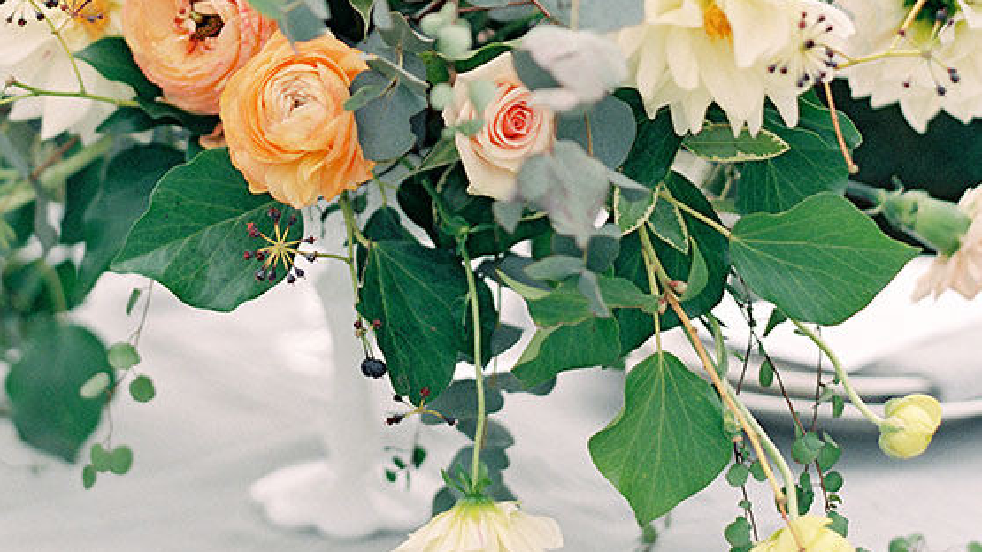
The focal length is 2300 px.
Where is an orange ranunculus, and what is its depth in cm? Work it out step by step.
Position in the image: (296, 121)
Edge pixels: (287, 39), (303, 207)
Apparent size = √((303 - 287)² + (207 - 39)²) = 169 px
Real size ≈ 6.7 cm
Depth = focal length · real size / apparent size = 2300 · 6.7 / 169 = 91.2 cm
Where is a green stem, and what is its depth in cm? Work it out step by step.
Position in the image: (476, 374)
Edge pixels: (464, 248), (476, 492)
Apparent size = √((476 - 464)² + (492 - 248)²) = 244 px
Real size ≈ 9.7 cm
Depth = focal length · real size / apparent size = 2300 · 9.7 / 244 = 91.4 cm
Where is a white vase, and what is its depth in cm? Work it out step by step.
Position in the image: (349, 432)
Edge pixels: (335, 220), (356, 535)
Apparent size = √((356 - 335)² + (535 - 220)²) = 316 px
Real size ≈ 15.6 cm
Depth = focal length · real size / apparent size = 2300 · 15.6 / 316 = 113.5 cm
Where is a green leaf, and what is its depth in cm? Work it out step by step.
Position in the image: (816, 259)
Edge pixels: (733, 252), (908, 260)
Apparent size = √((908 - 733)² + (260 - 252)²) = 175 px
Real size ≈ 6.9 cm
Depth = focal length · real size / apparent size = 2300 · 6.9 / 175 = 90.7 cm
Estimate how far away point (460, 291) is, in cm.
94.6
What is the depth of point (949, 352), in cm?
118.6
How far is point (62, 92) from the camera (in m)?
1.008
